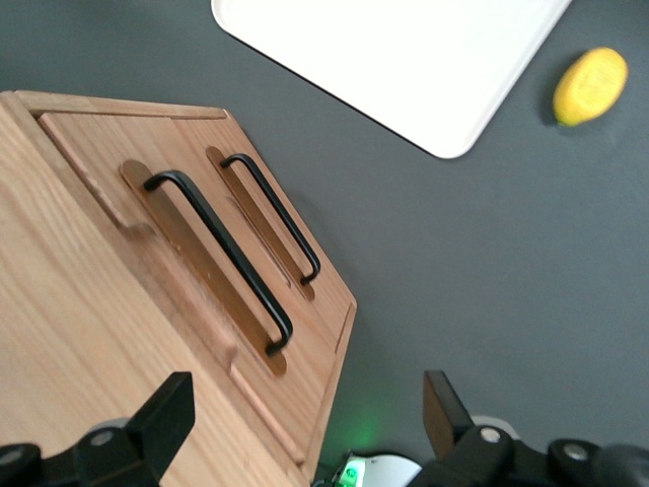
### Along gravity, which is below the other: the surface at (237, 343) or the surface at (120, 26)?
The surface at (120, 26).

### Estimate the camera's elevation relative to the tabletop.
Around 53.8 cm.

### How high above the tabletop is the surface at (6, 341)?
Around 33.8 cm.

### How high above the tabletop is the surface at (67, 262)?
Around 33.8 cm.

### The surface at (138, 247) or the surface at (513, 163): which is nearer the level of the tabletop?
The surface at (513, 163).

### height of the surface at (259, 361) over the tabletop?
Around 29.0 cm.

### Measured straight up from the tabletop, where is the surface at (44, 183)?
Around 33.8 cm.

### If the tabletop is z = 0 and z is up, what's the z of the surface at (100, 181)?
Around 30.9 cm.

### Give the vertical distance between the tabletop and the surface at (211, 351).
Around 31.9 cm.

